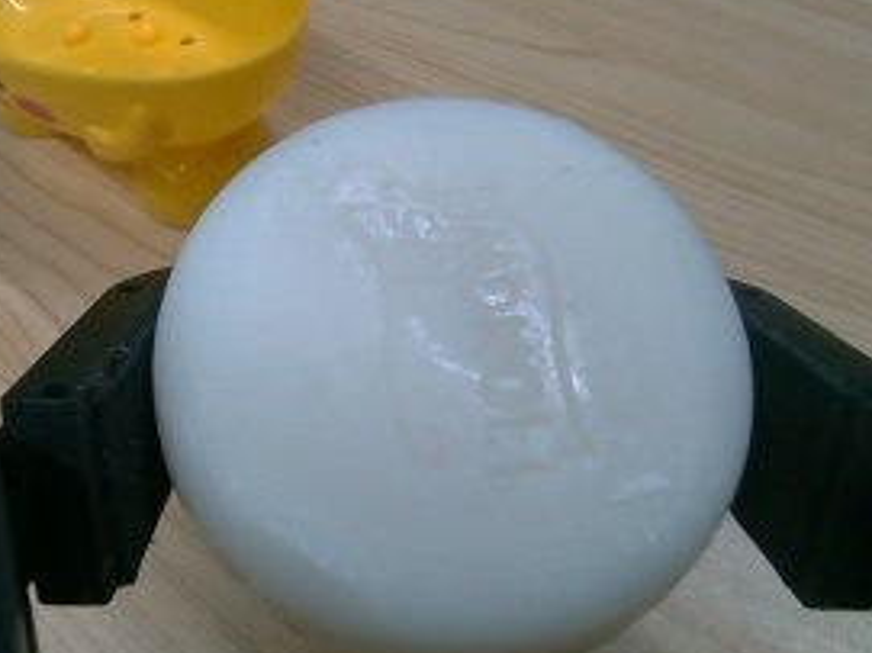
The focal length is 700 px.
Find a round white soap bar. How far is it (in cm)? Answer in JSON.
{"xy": [455, 377], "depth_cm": 7.0}
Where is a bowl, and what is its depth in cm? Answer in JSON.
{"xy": [114, 11], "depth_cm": 20.0}
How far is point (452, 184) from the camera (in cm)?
7.8
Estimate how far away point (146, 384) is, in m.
0.080
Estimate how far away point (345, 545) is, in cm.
6.6
